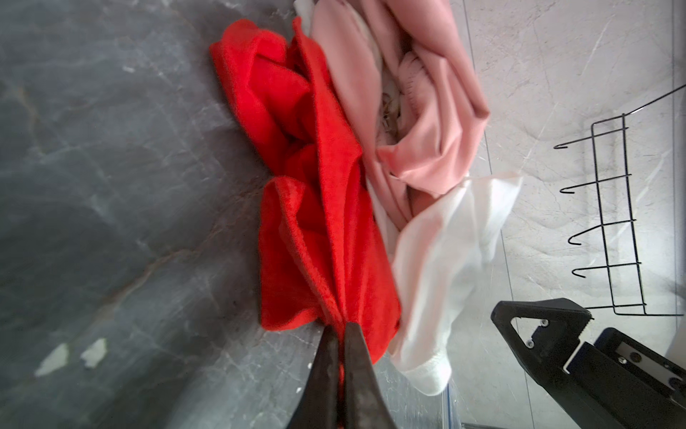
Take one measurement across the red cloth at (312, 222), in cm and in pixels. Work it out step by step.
True span: about 12.7 cm
Edge pixels: (278, 35), (332, 325)
Apparent span = sqrt((332 - 278)^2 + (325 - 35)^2) = 295 px
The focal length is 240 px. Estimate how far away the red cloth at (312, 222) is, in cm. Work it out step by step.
Depth = focal length * true span / apparent span = 240 * 12.7 / 295 = 10.3 cm
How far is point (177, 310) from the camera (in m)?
0.08
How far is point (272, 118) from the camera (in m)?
0.12
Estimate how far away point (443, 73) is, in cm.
14.1
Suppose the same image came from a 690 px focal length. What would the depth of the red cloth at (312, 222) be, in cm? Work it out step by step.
Depth = focal length * true span / apparent span = 690 * 12.7 / 295 = 29.7 cm
